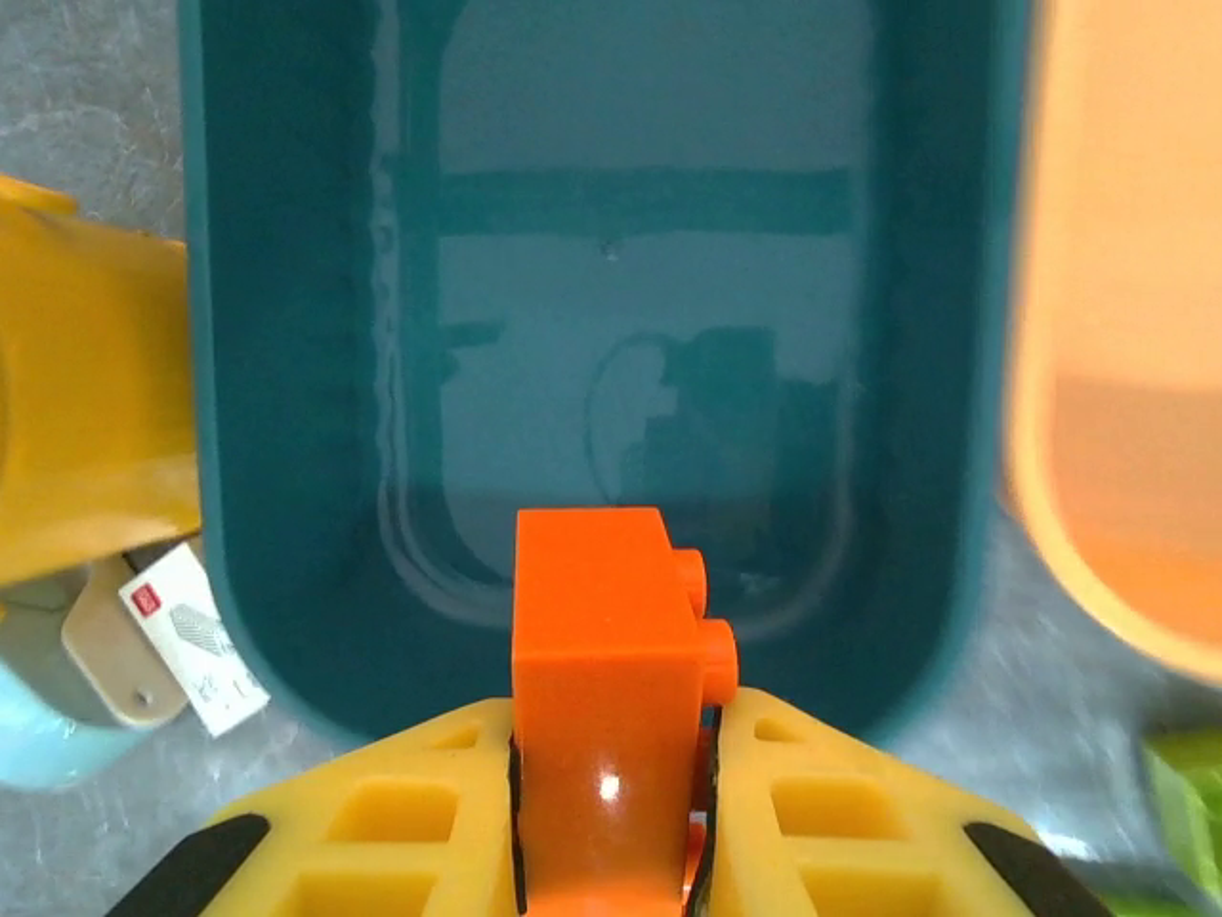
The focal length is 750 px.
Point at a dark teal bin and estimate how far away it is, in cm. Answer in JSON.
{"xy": [531, 253], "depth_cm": 21.1}
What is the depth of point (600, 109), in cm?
20.4
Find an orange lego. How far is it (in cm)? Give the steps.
Pixel: (621, 660)
Edges: (514, 712), (699, 712)
Apparent size = 699 - 514 = 185 px
Real size ≈ 1.9 cm
Depth = focal length × real size / apparent size = 750 × 1.9 / 185 = 7.7 cm
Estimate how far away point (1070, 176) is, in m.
0.19
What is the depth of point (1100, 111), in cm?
18.4
